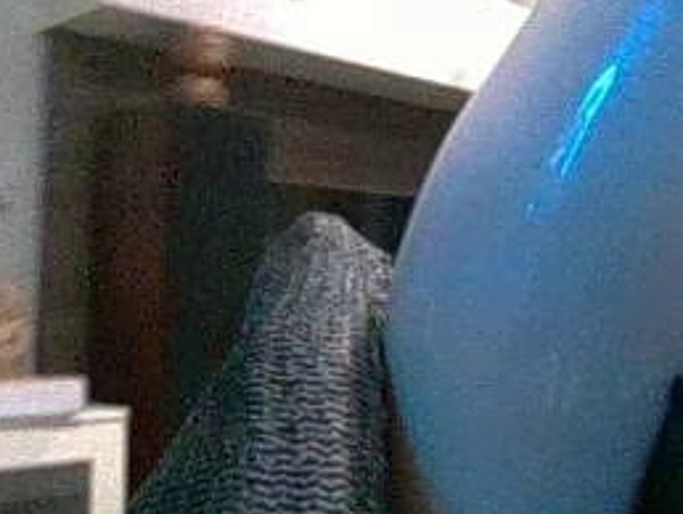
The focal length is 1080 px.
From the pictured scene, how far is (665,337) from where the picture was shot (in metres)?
0.069

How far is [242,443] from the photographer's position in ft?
0.208

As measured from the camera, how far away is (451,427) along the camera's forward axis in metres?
0.072

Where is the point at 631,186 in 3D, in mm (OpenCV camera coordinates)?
(18, -4, 67)

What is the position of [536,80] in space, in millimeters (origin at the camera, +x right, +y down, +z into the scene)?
(13, -12, 72)

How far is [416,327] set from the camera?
0.242 feet

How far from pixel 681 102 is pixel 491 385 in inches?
0.86

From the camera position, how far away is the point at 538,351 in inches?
2.72

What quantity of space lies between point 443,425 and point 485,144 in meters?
0.019

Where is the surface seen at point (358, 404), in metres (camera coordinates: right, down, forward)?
(0.001, 0.009, 0.068)

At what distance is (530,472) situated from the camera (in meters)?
0.070

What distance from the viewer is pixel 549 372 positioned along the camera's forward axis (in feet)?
0.227

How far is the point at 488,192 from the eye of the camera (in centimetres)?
7.1

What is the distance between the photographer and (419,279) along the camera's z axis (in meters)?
0.075
